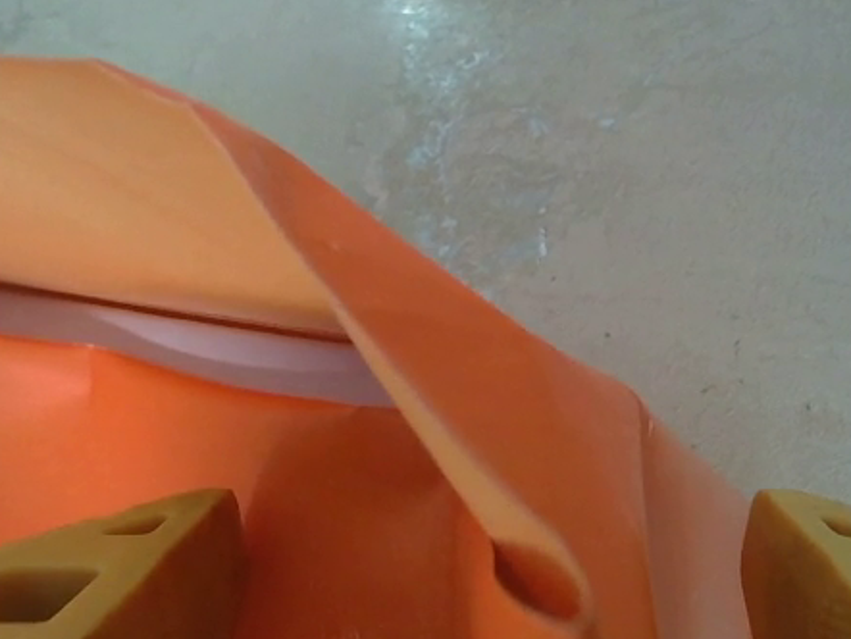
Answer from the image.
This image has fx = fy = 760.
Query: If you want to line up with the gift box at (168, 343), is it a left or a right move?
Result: Easy: left.
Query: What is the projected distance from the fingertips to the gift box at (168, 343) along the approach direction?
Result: Something like 2.6 centimeters.
